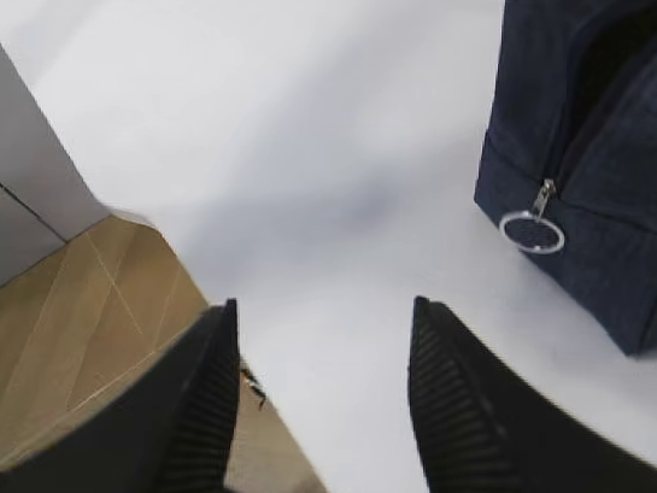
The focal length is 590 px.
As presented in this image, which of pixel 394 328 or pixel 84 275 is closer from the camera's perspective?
pixel 394 328

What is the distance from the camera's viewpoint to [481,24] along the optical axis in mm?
454

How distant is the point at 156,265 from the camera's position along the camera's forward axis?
64.26 inches

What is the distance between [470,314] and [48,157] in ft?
4.405

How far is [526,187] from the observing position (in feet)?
0.883

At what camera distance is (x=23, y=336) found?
5.307ft

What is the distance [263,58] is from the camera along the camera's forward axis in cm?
49.5

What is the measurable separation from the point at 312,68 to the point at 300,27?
2.22 inches

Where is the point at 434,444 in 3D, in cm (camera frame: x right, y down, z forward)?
(1.8, 3.3, 10.2)

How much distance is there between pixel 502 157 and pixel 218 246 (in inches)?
8.17

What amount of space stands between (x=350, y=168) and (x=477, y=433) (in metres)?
0.345

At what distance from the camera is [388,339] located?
347 mm

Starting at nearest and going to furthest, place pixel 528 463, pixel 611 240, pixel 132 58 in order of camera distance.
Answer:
pixel 528 463, pixel 611 240, pixel 132 58

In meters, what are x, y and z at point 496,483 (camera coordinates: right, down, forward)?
(0.019, 0.027, 0.070)

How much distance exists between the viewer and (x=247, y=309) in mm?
373

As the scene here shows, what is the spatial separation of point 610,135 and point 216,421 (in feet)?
0.571

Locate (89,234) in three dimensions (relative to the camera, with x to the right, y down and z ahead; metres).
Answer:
(-0.703, -0.036, 1.752)

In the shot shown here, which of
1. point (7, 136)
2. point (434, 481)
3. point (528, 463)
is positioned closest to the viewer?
point (528, 463)

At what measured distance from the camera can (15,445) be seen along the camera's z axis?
1.449 metres

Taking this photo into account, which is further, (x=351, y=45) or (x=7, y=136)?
(x=7, y=136)

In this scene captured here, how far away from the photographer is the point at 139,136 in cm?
48.3

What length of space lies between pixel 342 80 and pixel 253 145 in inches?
3.45
